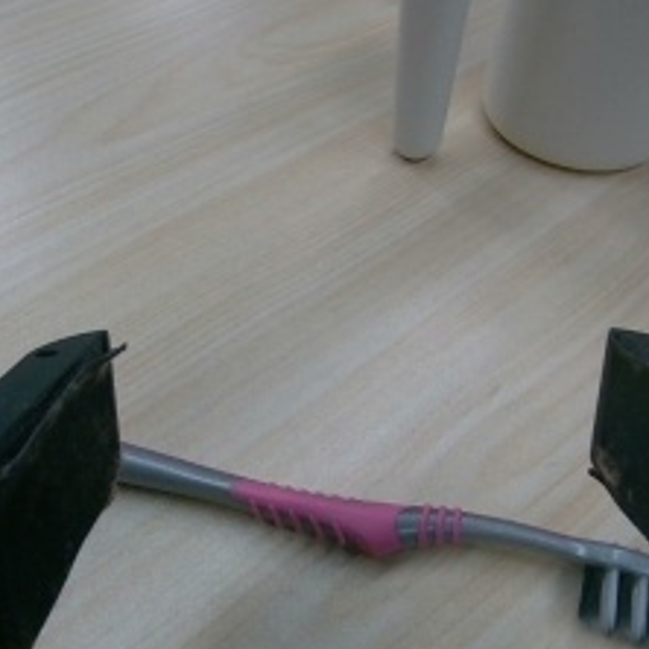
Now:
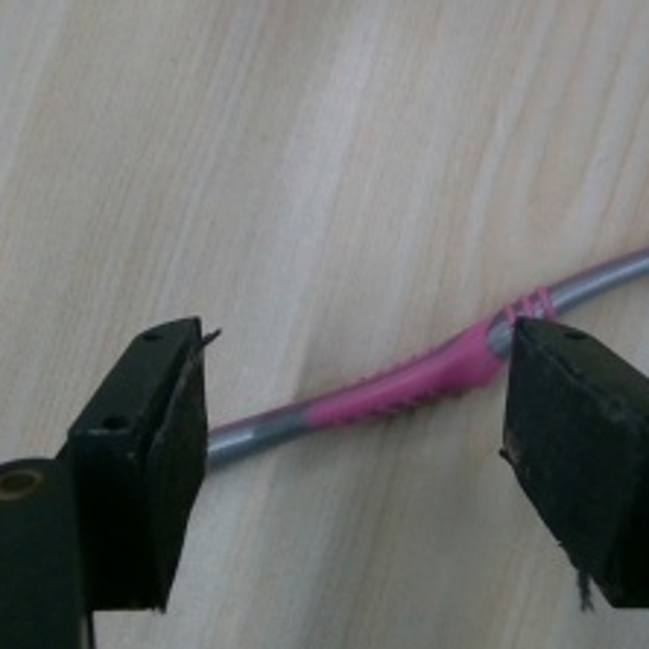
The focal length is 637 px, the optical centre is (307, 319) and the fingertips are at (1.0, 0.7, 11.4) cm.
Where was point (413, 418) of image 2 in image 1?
[307, 548]
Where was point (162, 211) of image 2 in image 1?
[233, 309]
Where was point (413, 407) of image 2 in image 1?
[315, 536]
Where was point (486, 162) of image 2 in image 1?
[474, 412]
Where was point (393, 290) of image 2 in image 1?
[355, 453]
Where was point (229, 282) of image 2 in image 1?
[244, 377]
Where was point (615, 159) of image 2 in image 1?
[566, 463]
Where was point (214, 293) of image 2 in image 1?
[227, 377]
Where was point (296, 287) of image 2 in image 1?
[289, 408]
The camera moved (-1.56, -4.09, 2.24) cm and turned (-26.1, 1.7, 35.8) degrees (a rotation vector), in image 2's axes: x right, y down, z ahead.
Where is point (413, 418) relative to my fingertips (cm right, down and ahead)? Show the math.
Match in image 1: (307, 548)
Lens distortion: small
Corrected for the turn = (307, 548) rotated by (26.1, -1.7, -35.8) degrees = (330, 231)
Disparity in y = 231 - 418 = -187 px
Pixels from centre = 231 - 319 = -88 px
Depth = (focal length * move down - pixels from centre * move ahead) / disparity = (637 * (-4.09) - (-88) * 2.24) / (-187) = (-2605.33 - (-197.12)) / (-187) = -2408.21 / (-187) = 12.9 cm
Right of the camera = (x - centre x) * depth / focal length = (413 - 307) * 12.9 / 637 = 2.1 cm
Down from the camera = (y - centre y) * depth / focal length = (418 - 319) * 12.9 / 637 = 2.0 cm
Offset = (right, down, depth) - fingertips = (2.1, 2.0, 12.9) - (1.0, 0.7, 11.4) = (1.1, 1.3, 1.5) cm
If I closed now, would that point be between the fingertips? maybe
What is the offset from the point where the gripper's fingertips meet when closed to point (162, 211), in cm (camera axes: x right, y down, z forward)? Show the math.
Match in image 1: (233, 309)
Lens distortion: small
Corrected for the turn = (233, 309) rotated by (26.1, -1.7, -35.8) degrees = (121, 75)
Disparity in y = 75 - 211 = -136 px
Pixels from centre = 75 - 319 = -244 px
Depth = (focal length * move down - pixels from centre * move ahead) / disparity = (637 * (-4.09) - (-244) * 2.24) / (-136) = (-2605.33 - (-546.56)) / (-136) = -2058.77 / (-136) = 15.1 cm
Right of the camera = (x - centre x) * depth / focal length = (162 - 307) * 15.1 / 637 = -3.4 cm
Down from the camera = (y - centre y) * depth / focal length = (211 - 319) * 15.1 / 637 = -2.6 cm
Offset = (right, down, depth) - fingertips = (-3.4, -2.6, 15.1) - (1.0, 0.7, 11.4) = (-4.4, -3.3, 3.7) cm
If I closed now, would that point be between the fingertips? no
